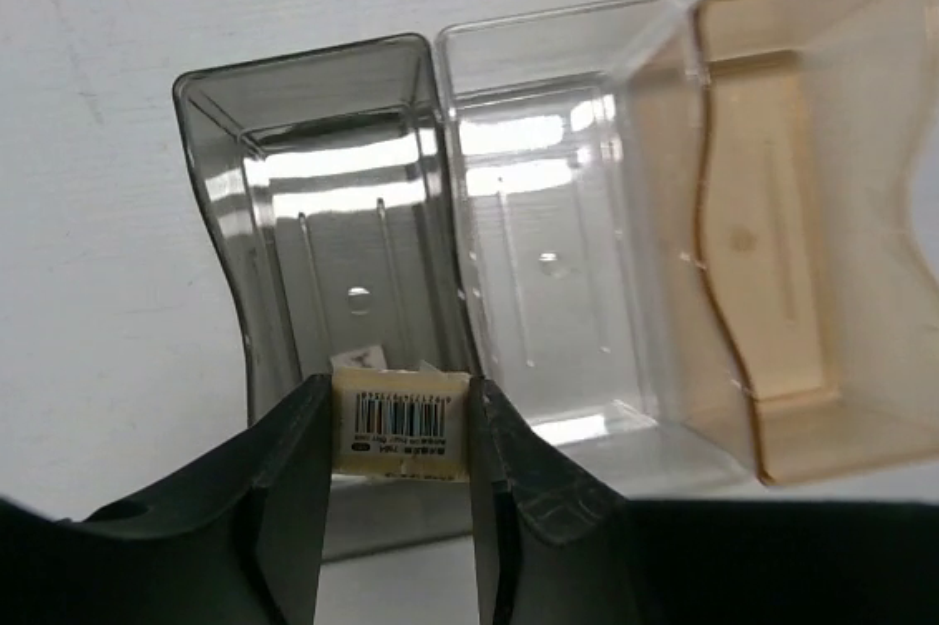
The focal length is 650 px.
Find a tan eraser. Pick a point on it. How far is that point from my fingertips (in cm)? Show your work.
Where the fingertips would meet: pixel (402, 393), depth: about 14.9 cm
Tan eraser: pixel (400, 425), depth: about 14.0 cm
Forward = object depth - fingertip depth = 14.0 - 14.9 = -0.9 cm
Right of the fingertips: about 0.0 cm
Down from the fingertips: about 0.6 cm
Distance = sqrt(forward^2 + right^2 + down^2) = sqrt((-0.9)^2 + 0.0^2 + 0.6^2) = 1.1 cm
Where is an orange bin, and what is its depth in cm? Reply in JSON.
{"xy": [812, 214], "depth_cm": 27.2}
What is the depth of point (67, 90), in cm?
25.5
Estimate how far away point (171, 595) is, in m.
0.057
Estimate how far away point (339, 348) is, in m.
0.266
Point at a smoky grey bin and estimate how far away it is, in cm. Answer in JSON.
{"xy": [324, 198], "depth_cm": 26.2}
